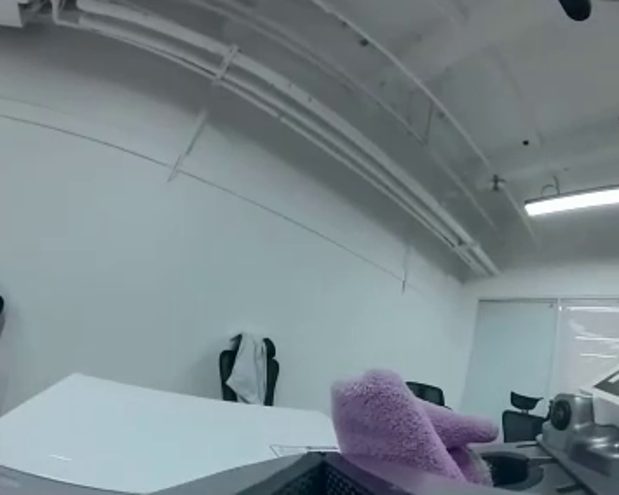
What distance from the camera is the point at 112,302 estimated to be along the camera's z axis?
146.0 cm

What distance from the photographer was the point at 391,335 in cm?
262.3

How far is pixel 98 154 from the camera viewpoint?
1.634m

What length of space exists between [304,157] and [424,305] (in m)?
2.165

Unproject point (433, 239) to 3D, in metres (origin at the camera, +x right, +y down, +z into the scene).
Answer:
(1.639, -0.160, 3.388)

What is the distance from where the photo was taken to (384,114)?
2.540 m

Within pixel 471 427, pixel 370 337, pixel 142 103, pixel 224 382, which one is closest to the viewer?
pixel 471 427

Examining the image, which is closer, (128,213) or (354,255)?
(128,213)

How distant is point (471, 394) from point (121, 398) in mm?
3840

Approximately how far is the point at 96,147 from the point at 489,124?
11.749 feet

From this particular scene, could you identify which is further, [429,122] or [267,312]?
[429,122]

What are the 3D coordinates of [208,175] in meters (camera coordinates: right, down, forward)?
(-0.766, -0.578, 2.028)

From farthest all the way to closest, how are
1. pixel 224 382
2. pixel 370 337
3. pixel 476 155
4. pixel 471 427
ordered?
1. pixel 476 155
2. pixel 370 337
3. pixel 224 382
4. pixel 471 427

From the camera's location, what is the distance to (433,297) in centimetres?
315.3

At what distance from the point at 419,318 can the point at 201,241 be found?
2.502 meters

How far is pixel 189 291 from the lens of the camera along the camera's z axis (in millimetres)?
1734

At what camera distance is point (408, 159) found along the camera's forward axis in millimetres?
2912

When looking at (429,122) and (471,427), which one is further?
(429,122)

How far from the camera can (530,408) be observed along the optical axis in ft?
5.717

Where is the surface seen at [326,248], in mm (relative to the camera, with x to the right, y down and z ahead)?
(159, 4, 2450)

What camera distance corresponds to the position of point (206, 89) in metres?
2.187

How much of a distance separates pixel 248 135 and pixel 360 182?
1.228 metres

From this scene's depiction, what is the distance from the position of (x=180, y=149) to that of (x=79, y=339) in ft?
4.948
